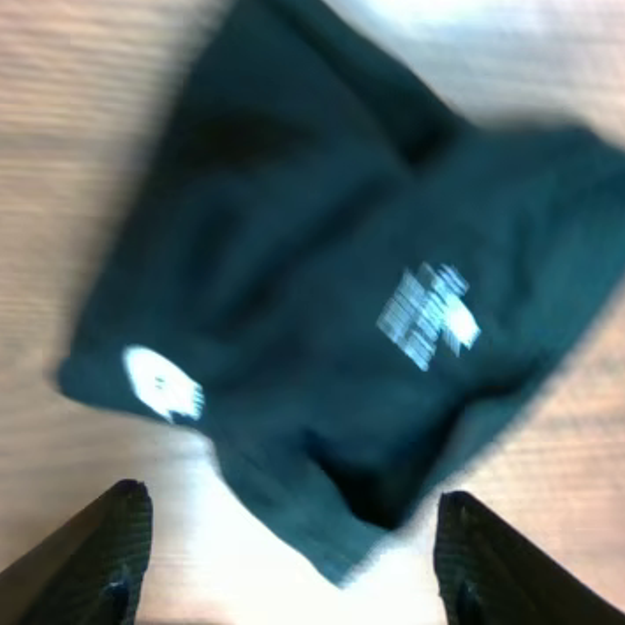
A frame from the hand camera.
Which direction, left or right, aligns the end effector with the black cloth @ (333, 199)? right
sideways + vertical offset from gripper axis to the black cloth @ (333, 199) 1.1 cm right, 2.7 cm up
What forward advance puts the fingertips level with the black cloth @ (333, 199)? 9.4 cm
